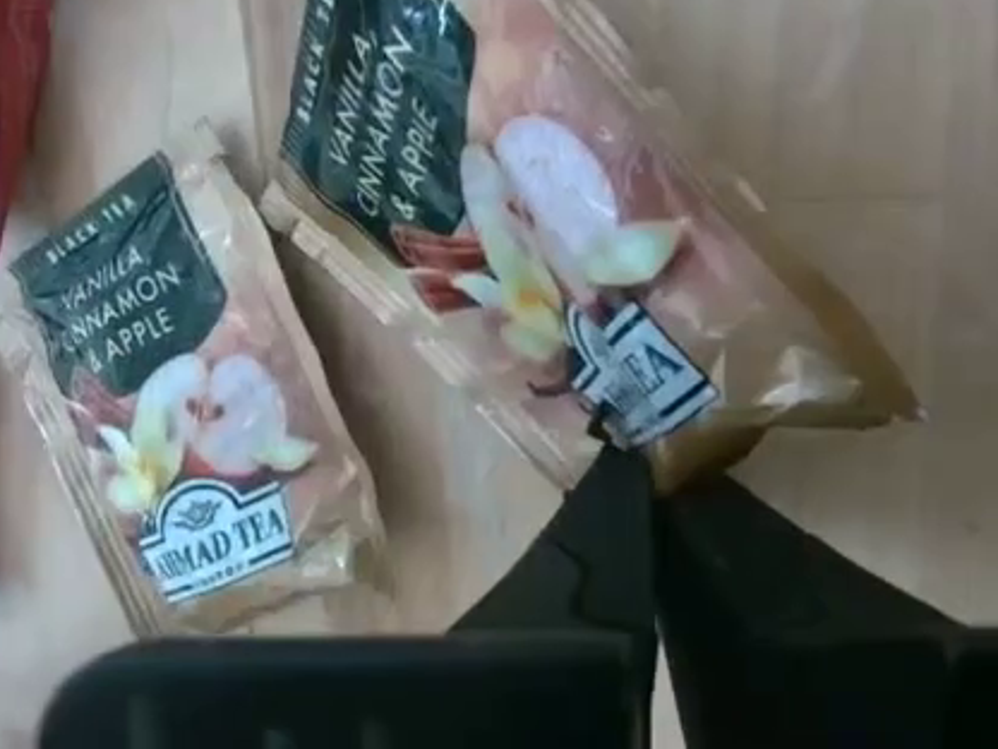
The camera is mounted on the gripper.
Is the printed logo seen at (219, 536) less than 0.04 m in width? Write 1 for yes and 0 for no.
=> 1
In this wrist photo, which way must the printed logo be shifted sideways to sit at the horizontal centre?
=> right
